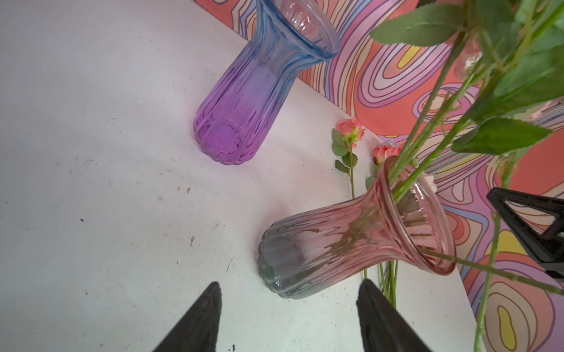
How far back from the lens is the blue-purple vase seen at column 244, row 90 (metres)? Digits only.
0.254
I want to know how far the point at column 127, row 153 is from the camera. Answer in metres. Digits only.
0.278
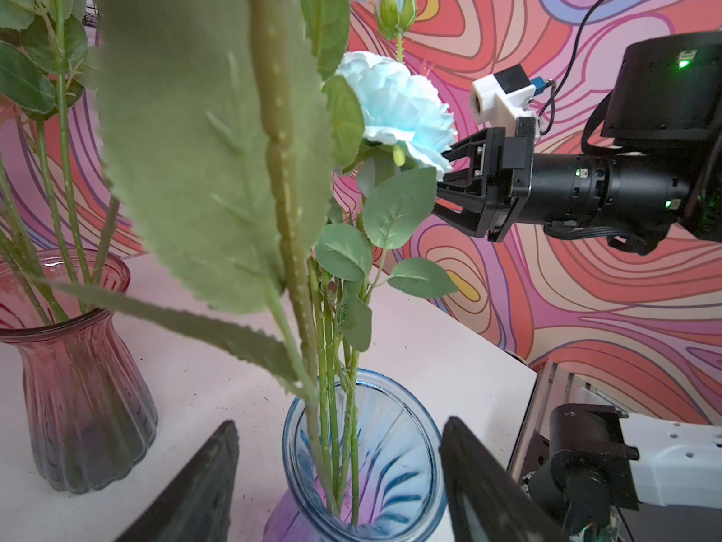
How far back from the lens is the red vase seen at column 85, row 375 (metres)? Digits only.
0.235
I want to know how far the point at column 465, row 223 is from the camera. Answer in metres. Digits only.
0.307
